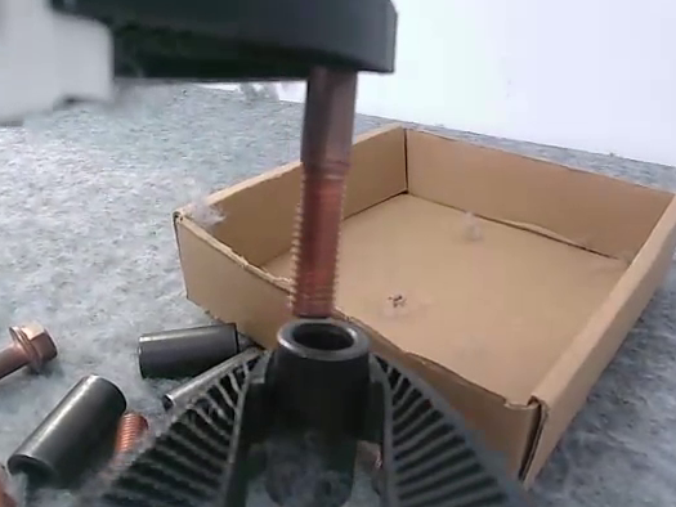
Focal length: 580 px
The spot at pixel column 429, row 116 sits 48.5 centimetres from the camera.
The spot at pixel column 522, row 41 sits 41.8 centimetres from the camera.
The spot at pixel column 504, row 107 sits 44.9 centimetres from the camera.
The spot at pixel column 201, row 402 sits 11.3 centimetres from the camera.
The spot at pixel column 549, row 256 sits 29.4 centimetres from the camera.
The spot at pixel column 277, row 126 sits 46.8 centimetres from the camera.
